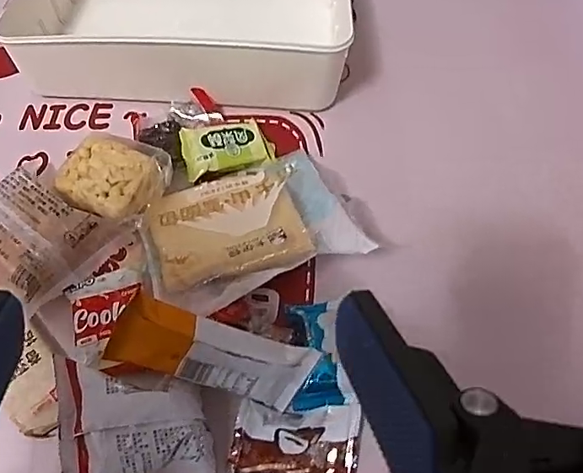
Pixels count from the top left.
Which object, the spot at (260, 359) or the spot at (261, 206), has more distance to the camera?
The spot at (261, 206)

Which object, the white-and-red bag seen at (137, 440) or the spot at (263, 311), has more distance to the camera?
The spot at (263, 311)

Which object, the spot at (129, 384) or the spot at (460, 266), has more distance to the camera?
The spot at (460, 266)

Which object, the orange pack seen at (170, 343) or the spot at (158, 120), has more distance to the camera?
The spot at (158, 120)

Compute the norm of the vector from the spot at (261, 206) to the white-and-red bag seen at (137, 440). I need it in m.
0.177 meters

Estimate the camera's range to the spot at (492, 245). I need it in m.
0.404 meters

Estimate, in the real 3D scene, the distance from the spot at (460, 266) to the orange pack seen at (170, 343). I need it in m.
0.231 meters

